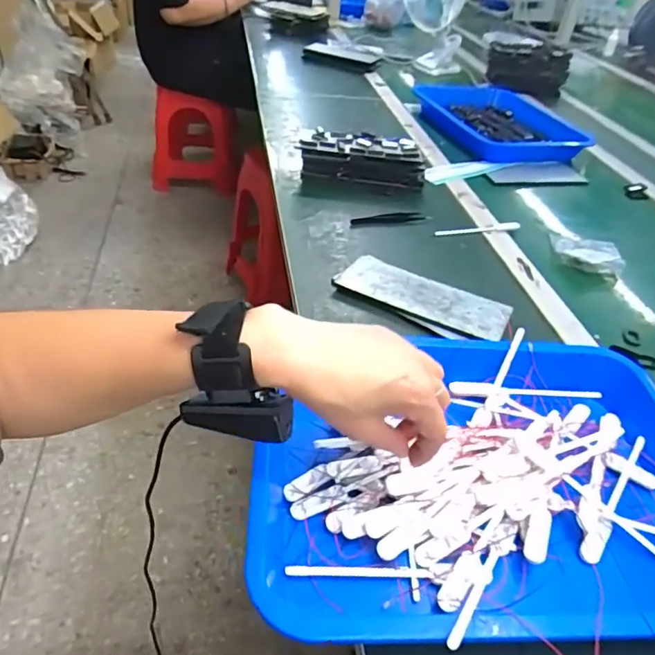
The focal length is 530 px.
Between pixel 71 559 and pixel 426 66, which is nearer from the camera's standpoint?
pixel 71 559

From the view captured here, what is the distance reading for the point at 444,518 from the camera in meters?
0.393

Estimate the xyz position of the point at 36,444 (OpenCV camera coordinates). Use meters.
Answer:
(-0.694, 0.278, 1.269)

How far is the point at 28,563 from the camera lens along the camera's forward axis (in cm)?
104.7

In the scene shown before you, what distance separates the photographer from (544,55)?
4.314 feet

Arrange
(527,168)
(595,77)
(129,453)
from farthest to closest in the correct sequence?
1. (595,77)
2. (129,453)
3. (527,168)

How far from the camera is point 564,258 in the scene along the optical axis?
29.66 inches

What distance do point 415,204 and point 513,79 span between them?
744 millimetres

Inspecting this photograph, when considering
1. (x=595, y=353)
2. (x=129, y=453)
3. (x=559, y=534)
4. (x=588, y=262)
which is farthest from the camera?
(x=129, y=453)

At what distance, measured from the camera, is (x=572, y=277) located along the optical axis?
2.408 ft

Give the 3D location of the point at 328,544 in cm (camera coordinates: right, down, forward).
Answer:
(0.1, 15.8, 38.7)

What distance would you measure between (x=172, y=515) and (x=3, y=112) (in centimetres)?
174.0

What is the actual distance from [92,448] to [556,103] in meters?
1.445

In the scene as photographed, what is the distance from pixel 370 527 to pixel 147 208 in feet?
6.759

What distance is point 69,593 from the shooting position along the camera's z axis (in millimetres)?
1019

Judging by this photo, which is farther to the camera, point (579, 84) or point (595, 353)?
point (579, 84)

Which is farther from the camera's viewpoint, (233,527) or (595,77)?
(595,77)

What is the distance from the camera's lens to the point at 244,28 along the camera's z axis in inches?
67.30

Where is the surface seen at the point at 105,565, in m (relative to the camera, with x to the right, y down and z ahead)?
(-0.439, 0.471, 1.053)

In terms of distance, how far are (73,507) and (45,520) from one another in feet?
0.182

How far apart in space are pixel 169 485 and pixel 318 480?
91.7 centimetres

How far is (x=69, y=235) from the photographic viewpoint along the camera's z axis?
2.080 m

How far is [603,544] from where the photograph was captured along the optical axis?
40.1 cm
